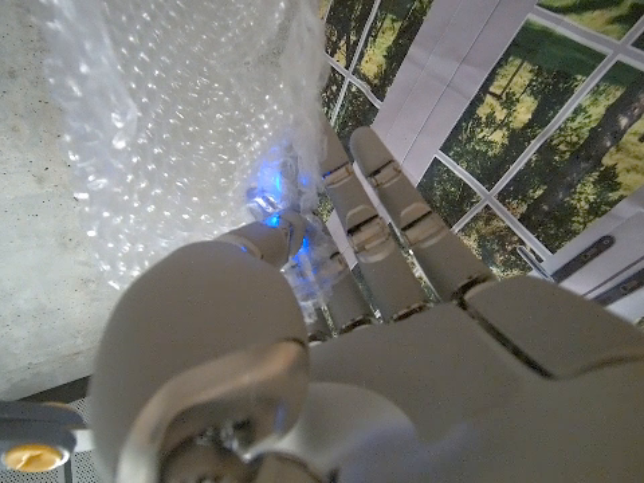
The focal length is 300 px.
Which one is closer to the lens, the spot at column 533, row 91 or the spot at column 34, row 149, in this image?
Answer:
The spot at column 533, row 91
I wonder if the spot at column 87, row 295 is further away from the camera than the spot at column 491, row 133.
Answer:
Yep
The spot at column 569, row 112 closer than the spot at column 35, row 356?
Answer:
Yep
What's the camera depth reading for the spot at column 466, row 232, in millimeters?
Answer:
505 millimetres
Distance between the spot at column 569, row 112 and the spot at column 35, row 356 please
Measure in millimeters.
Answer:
1534 millimetres
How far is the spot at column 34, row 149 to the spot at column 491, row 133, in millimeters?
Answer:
904 millimetres
